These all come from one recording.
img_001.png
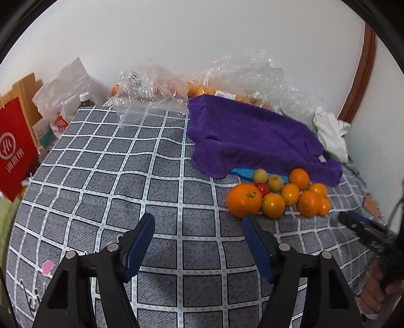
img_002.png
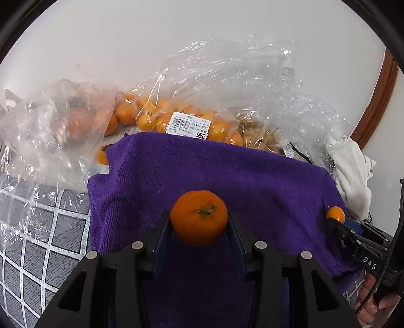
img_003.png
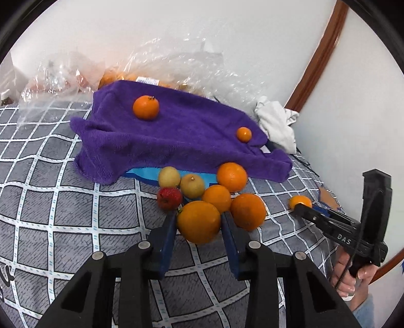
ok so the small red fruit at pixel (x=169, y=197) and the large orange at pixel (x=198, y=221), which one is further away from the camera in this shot the small red fruit
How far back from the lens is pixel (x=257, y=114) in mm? 492 mm
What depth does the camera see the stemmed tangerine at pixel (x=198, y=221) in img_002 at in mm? 94 mm
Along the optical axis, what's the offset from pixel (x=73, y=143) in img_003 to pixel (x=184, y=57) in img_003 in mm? 228 mm
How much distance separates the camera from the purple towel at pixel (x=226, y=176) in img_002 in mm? 190 mm
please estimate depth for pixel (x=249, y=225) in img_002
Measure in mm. 153 mm
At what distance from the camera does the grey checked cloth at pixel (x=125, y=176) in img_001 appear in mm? 184 mm
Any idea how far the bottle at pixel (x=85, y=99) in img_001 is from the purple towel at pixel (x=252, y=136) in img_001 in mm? 428 mm
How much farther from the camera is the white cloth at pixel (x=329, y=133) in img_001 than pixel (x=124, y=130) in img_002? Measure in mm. 161 mm
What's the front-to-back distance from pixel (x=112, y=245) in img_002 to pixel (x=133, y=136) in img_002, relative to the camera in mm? 76 mm
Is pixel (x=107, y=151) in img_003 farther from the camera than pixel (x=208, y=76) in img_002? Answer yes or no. no
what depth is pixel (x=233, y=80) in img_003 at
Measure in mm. 433 mm
